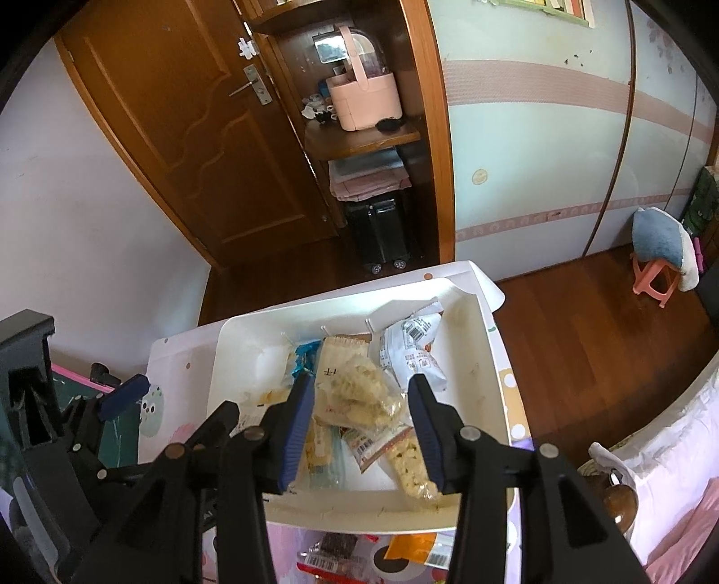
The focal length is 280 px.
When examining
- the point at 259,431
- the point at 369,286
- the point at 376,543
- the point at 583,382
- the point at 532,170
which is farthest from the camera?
the point at 583,382

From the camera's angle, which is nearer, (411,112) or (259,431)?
(259,431)

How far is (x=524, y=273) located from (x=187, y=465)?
4.196 ft

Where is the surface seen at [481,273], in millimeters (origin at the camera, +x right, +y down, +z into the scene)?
(203, -60, 427)

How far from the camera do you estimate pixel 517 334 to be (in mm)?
952

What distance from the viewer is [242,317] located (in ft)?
1.072

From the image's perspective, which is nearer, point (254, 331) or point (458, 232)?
point (254, 331)

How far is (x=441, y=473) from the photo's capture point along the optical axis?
0.217 feet

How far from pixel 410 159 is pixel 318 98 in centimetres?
48.0

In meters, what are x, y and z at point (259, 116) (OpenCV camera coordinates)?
(-0.406, -0.780, 0.859)

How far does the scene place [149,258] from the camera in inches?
40.79

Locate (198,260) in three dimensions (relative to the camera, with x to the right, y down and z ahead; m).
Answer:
(-0.971, -0.292, 1.428)

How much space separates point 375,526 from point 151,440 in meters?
0.447

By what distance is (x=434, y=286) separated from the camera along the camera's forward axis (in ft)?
0.943

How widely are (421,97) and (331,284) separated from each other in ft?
3.153

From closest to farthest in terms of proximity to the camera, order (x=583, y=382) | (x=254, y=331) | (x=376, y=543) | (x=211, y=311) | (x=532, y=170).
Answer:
(x=376, y=543) → (x=254, y=331) → (x=532, y=170) → (x=583, y=382) → (x=211, y=311)

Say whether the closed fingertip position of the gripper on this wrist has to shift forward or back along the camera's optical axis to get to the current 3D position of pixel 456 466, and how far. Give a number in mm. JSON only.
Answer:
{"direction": "back", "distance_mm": 62}

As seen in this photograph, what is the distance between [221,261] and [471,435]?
1.748m

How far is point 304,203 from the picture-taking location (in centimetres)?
127.2

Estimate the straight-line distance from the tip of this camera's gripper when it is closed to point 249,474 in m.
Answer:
0.077

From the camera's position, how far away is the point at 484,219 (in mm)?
778

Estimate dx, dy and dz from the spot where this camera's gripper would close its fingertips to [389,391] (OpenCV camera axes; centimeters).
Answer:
(2.8, 4.6, 13.7)

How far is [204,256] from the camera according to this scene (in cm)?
147.0

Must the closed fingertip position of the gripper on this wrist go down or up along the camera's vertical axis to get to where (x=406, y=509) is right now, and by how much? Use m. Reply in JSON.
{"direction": "down", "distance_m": 0.174}

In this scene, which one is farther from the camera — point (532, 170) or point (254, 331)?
point (532, 170)

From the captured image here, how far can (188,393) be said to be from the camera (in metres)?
0.395

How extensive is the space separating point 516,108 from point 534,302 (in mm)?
789
